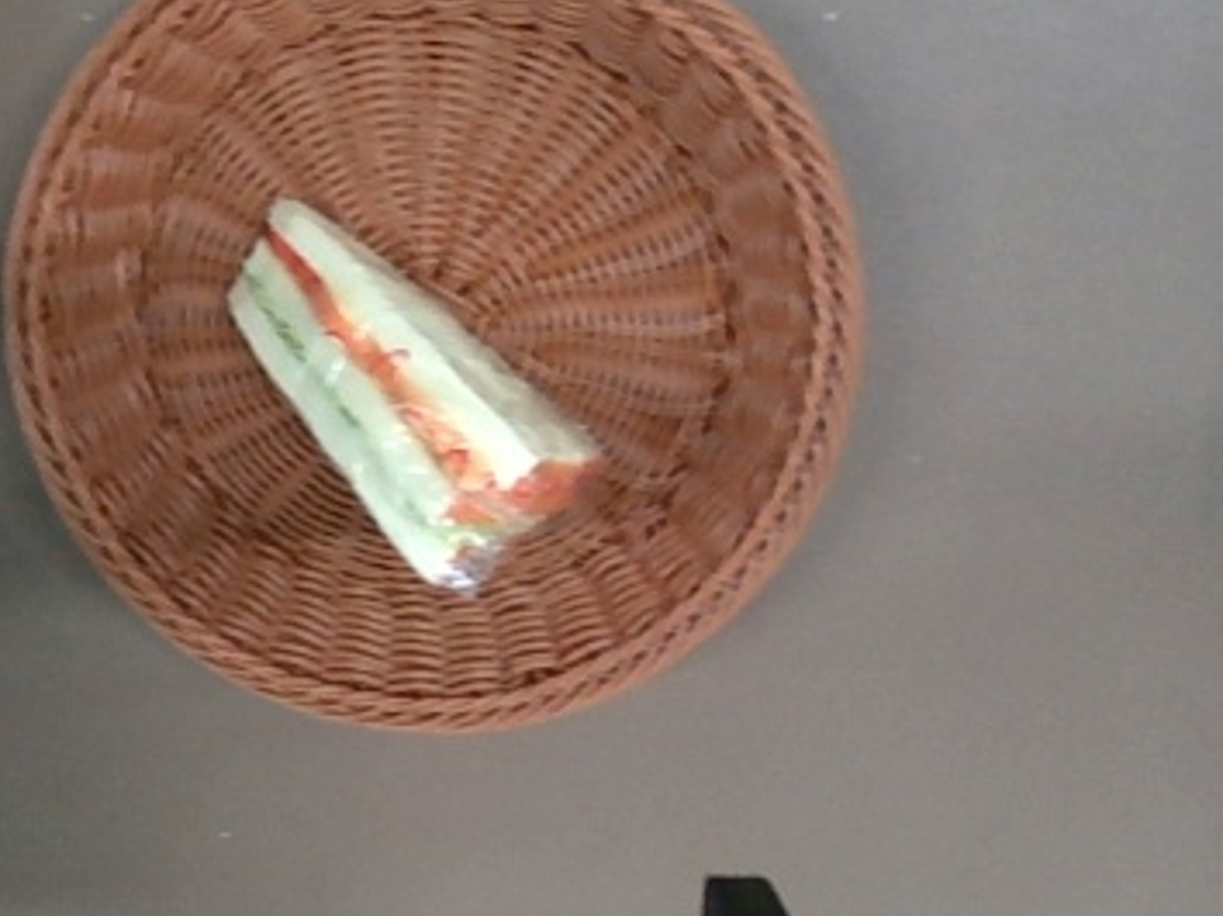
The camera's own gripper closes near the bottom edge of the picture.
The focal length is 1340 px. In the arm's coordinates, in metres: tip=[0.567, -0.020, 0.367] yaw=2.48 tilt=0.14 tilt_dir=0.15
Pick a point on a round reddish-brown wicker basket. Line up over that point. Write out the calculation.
Round reddish-brown wicker basket: at (133, 139)
Going straight down, the gripper lands at: (451, 419)
Gap right in the picture ~ -0.117 m
Gap up in the picture ~ 0.082 m
Picture right, in the arm's axes = (cos(yaw), sin(yaw)) = (cos(2.48), sin(2.48)) = (-0.789, 0.614)
Picture up, in the arm's axes = (-sin(yaw), cos(yaw)) = (-0.614, -0.789)
Move = gap right * picture right + gap up * picture up = -0.117 * (-0.789, 0.614) + 0.082 * (-0.614, -0.789) = (0.042, -0.137) m
New position = tip + move = (0.567, -0.020) + (0.042, -0.137) = (0.609, -0.157) m
Distance to move = sqrt(0.042**2 + (-0.137)**2) = 0.143 m
Lined up before moving (within 0.02 m)? 0.143 >= 0.02, so no
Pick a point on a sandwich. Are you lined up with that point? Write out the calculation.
Sandwich: at (409, 399)
Going straight down, the gripper lands at: (451, 419)
Gap right in the picture ~ -0.014 m
Gap up in the picture ~ 0.003 m
Picture right, in the arm's axes = (cos(yaw), sin(yaw)) = (cos(2.48), sin(2.48)) = (-0.789, 0.614)
Picture up, in the arm's axes = (-sin(yaw), cos(yaw)) = (-0.614, -0.789)
Move = gap right * picture right + gap up * picture up = -0.014 * (-0.789, 0.614) + 0.003 * (-0.614, -0.789) = (0.009, -0.011) m
New position = tip + move = (0.567, -0.020) + (0.009, -0.011) = (0.576, -0.031) m
Distance to move = sqrt(0.009**2 + (-0.011)**2) = 0.014 m
Lined up (within 0.02 m)? 0.014 < 0.02, so yes
